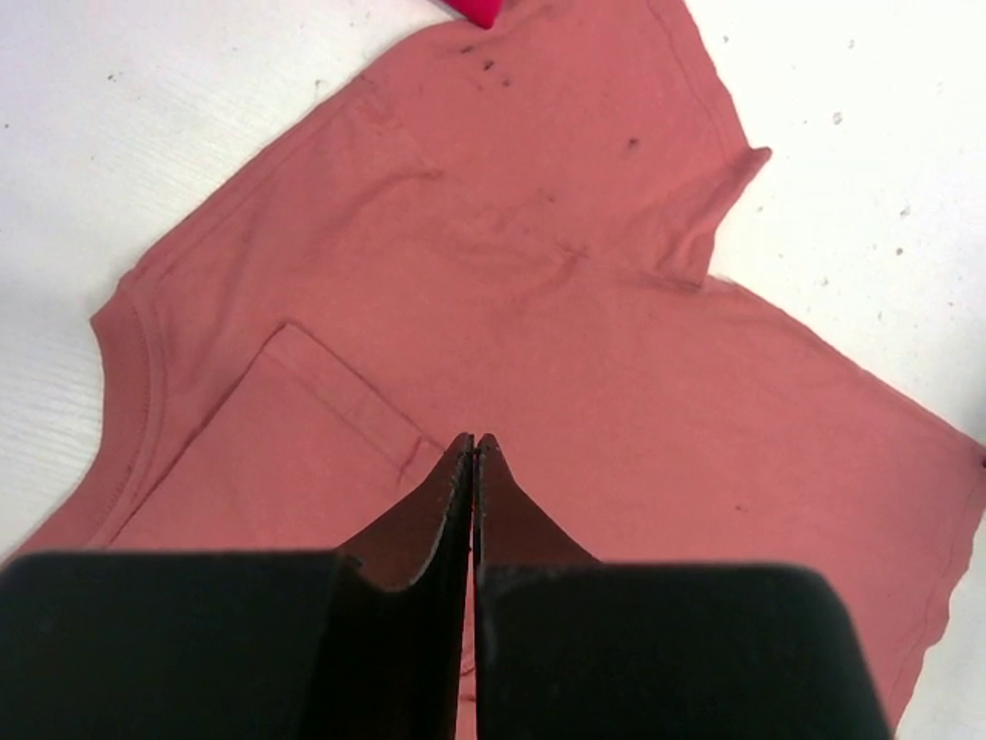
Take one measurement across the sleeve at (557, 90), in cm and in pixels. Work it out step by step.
Actual span: about 19.4 cm
Opposite edges: (437, 27), (742, 189)
Apparent span = sqrt((742 - 437)^2 + (189 - 27)^2) = 345 px
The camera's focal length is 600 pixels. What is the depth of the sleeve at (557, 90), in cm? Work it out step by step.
Depth = focal length * actual span / apparent span = 600 * 19.4 / 345 = 33.7 cm
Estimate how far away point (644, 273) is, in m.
0.350
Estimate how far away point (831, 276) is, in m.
0.404
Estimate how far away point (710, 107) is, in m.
0.351
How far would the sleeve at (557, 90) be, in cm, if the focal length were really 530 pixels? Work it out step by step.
Depth = focal length * actual span / apparent span = 530 * 19.4 / 345 = 29.8 cm
